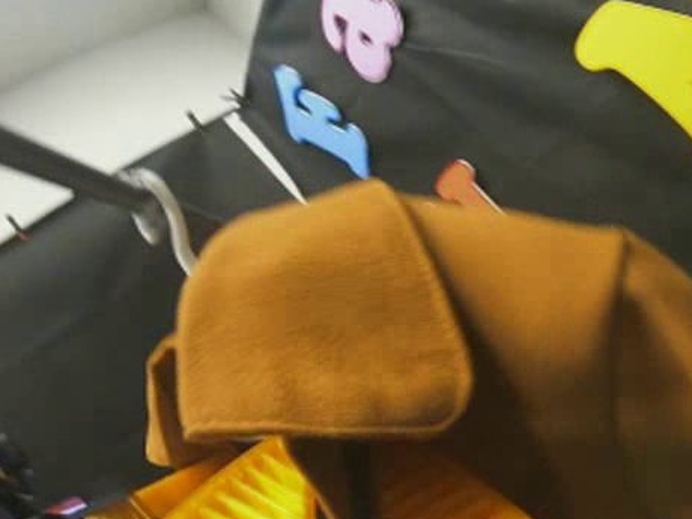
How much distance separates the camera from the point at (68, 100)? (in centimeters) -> 180cm
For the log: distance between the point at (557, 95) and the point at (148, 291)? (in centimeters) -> 122cm
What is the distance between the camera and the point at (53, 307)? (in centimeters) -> 127cm
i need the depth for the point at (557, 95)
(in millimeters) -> 687mm
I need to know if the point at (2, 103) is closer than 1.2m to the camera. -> no
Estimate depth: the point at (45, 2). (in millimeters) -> 1473mm
